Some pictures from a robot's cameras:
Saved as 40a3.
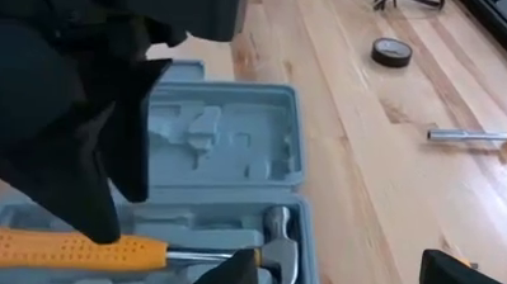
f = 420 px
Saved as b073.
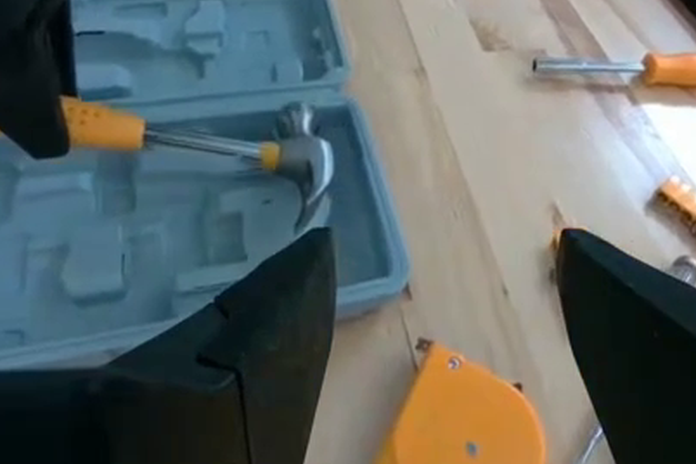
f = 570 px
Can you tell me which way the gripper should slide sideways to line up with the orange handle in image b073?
right
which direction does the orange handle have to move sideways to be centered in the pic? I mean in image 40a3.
right
